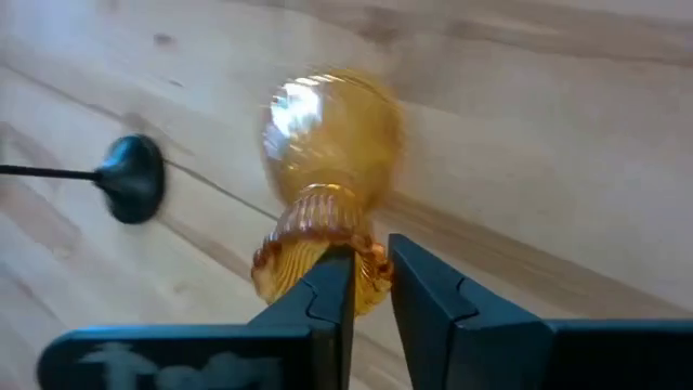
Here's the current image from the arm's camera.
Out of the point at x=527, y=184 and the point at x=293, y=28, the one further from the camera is the point at x=293, y=28.
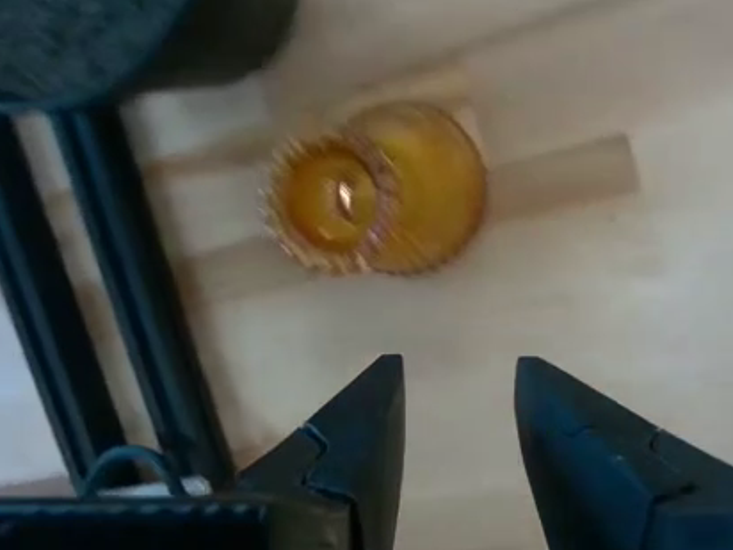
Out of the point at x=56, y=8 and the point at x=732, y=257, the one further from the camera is the point at x=732, y=257.
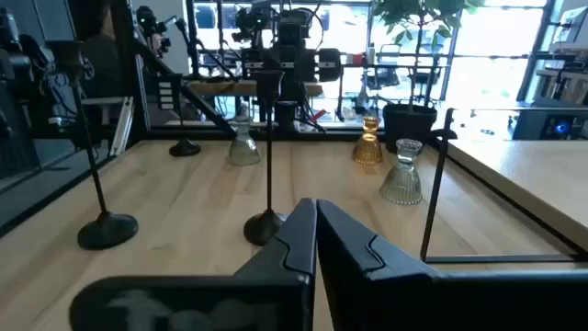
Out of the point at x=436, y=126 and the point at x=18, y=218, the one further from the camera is the point at x=436, y=126.
